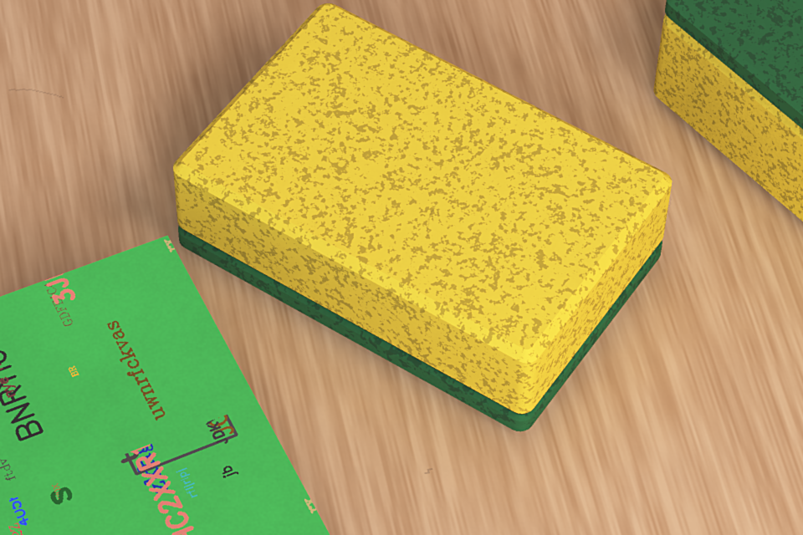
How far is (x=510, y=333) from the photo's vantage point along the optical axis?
56.0cm

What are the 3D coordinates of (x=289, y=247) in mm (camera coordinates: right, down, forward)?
(-24, -4, 580)

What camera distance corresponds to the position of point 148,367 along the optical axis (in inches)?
22.09

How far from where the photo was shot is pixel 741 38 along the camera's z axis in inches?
23.71

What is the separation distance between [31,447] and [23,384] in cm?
1.6

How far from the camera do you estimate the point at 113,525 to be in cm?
53.8

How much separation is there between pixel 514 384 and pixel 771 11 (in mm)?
110

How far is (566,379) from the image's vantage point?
58.7 centimetres

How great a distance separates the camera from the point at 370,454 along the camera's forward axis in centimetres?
57.6

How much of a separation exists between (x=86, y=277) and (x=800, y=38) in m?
0.168

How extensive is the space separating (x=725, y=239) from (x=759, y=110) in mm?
31

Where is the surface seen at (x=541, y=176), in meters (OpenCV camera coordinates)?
(0.031, -0.020, 0.585)

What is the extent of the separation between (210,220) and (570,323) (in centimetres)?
8.4

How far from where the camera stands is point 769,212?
61.7 centimetres

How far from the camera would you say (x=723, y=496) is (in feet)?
1.874

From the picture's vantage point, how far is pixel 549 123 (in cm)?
59.4

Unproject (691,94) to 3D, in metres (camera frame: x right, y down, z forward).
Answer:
(0.067, -0.040, 0.622)

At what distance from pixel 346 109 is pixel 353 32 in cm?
2.3
